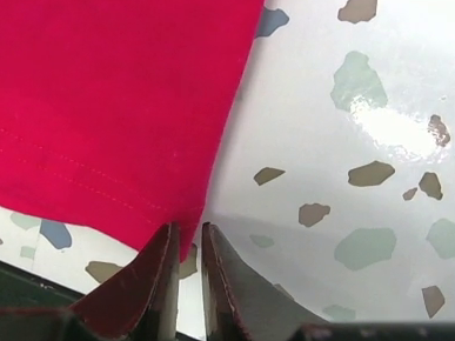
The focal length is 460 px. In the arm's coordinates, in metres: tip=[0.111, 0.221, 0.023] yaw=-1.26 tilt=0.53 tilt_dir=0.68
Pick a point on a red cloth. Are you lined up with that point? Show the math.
Red cloth: at (33, 52)
Where the gripper would land: (195, 219)
Offset right in the image ≈ -0.052 m
Offset up in the image ≈ 0.056 m
Image right, in the arm's axes = (cos(yaw), sin(yaw)) = (cos(-1.26), sin(-1.26)) = (0.306, -0.952)
Image up, in the arm's axes = (-sin(yaw), cos(yaw)) = (0.952, 0.306)
Move = offset right × image right + offset up × image up = -0.052 × (0.306, -0.952) + 0.056 × (0.952, 0.306) = (0.037, 0.067) m
New position = tip + move = (0.111, 0.221) + (0.037, 0.067) = (0.148, 0.288) m
Distance to move = √(0.037² + 0.067²) = 0.077 m
Lined up (within 0.02 m)? 0.077 ≥ 0.02, so no
